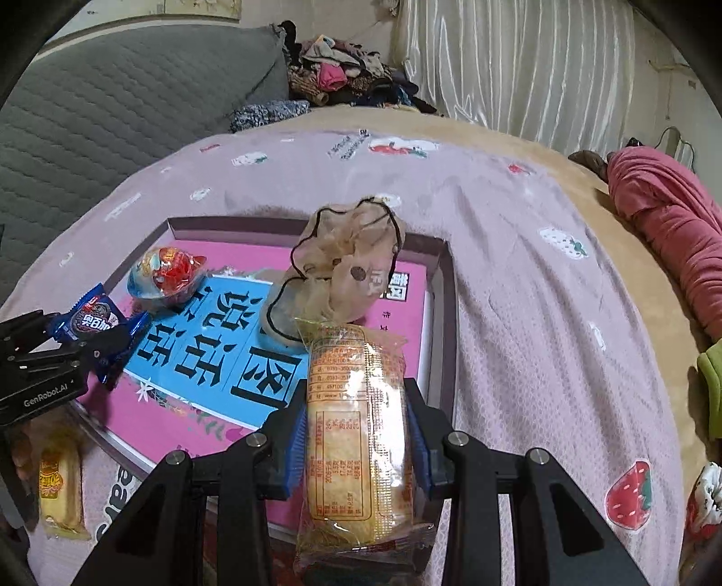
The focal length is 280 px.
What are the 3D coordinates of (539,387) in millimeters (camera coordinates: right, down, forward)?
(123, 50, 155)

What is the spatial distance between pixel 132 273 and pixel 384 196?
28.1cm

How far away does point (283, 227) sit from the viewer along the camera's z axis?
244mm

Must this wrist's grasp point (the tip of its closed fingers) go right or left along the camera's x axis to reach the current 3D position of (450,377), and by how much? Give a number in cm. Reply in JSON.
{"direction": "right", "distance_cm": 4.8}

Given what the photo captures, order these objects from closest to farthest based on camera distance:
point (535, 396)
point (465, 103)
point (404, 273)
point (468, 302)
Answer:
point (535, 396)
point (468, 302)
point (404, 273)
point (465, 103)

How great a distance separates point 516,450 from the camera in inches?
5.10

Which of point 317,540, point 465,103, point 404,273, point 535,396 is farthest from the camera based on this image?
point 465,103

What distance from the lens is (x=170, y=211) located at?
315mm

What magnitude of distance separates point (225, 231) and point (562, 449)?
342 millimetres

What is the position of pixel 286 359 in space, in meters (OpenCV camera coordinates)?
(-0.047, 0.029, 0.175)

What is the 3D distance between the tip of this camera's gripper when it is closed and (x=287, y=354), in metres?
0.069

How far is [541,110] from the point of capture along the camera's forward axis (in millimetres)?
1438

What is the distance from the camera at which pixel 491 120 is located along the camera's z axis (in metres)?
1.619

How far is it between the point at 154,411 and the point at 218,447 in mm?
59

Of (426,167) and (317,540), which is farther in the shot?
(426,167)

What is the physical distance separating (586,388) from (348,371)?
0.608 feet

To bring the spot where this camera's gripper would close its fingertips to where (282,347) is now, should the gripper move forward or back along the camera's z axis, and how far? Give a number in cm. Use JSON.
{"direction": "forward", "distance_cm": 5.1}

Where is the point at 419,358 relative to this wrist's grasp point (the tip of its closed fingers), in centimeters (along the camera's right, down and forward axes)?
(3.8, -0.9, 4.4)

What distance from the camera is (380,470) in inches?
3.16

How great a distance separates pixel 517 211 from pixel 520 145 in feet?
2.700

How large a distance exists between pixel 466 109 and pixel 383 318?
227.2 cm

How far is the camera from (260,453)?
69 millimetres

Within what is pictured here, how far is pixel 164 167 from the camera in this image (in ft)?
1.536

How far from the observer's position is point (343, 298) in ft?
0.521

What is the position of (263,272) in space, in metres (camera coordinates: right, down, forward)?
(-0.083, -0.037, 0.229)

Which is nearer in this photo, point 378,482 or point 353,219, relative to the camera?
point 378,482
